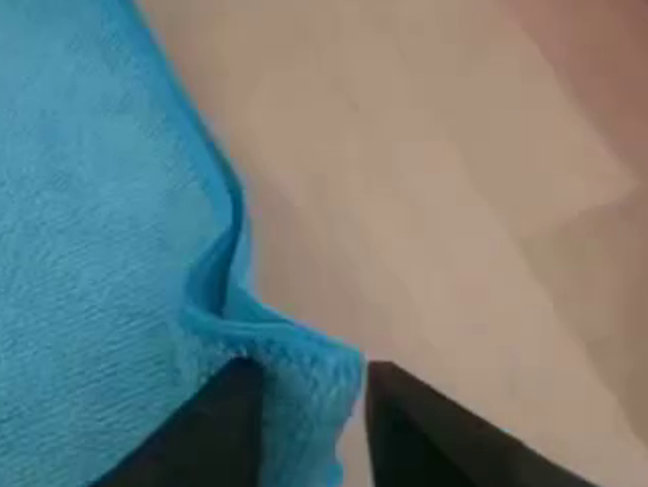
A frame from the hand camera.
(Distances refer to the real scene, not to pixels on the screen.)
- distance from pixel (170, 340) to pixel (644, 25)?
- ~19.6 cm
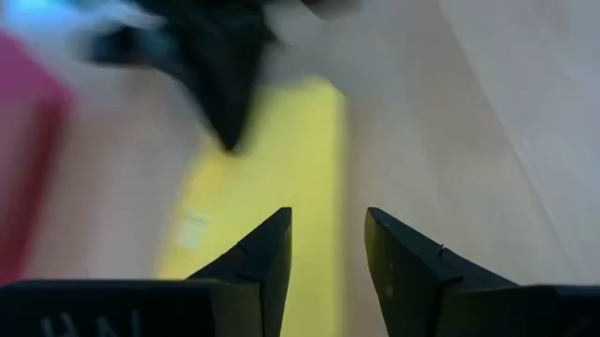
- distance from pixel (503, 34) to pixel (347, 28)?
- ~11.1 cm
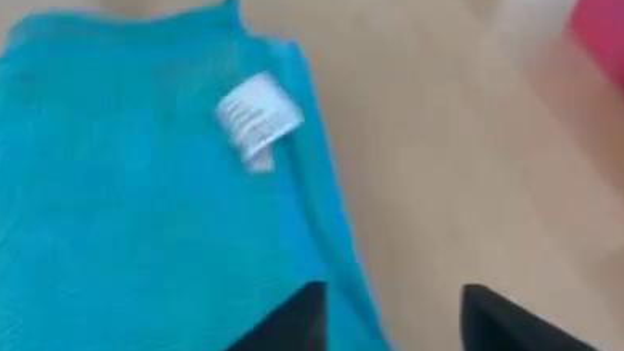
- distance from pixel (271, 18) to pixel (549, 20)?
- ~16.9 cm
